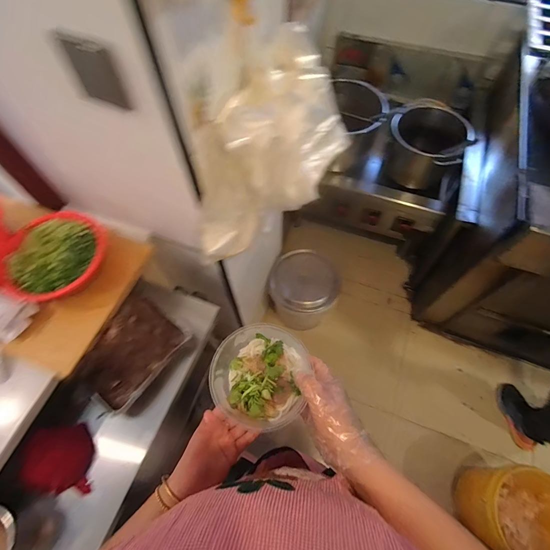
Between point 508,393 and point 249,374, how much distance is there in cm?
141.7

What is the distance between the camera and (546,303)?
1.197 m

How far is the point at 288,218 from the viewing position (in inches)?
63.08

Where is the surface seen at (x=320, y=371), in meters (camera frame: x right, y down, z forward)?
(0.067, 0.142, 0.464)

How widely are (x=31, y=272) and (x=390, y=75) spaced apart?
5.541ft

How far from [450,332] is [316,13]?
4.921 feet

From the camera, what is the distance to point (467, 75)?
55.16 inches

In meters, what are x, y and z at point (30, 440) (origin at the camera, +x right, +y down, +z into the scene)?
(-0.456, 0.309, 0.586)

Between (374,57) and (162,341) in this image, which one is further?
(374,57)

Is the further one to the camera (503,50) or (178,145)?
(503,50)

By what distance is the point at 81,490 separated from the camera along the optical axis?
0.600 meters

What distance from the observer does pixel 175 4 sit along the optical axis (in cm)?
34.0

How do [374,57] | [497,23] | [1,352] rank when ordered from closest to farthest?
1. [1,352]
2. [497,23]
3. [374,57]

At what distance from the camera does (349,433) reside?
15.60 inches

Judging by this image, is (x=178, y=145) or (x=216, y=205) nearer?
(x=178, y=145)

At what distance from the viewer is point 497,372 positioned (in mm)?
1459

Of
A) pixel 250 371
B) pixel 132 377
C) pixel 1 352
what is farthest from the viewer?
pixel 132 377

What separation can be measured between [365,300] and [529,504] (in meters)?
0.913

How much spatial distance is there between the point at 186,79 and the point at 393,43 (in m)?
1.458

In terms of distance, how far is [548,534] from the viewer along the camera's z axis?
0.967m

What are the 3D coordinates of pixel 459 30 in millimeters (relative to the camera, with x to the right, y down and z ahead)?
(811, -1075, 1385)

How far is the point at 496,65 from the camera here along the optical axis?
4.436 ft

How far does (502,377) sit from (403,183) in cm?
99.5
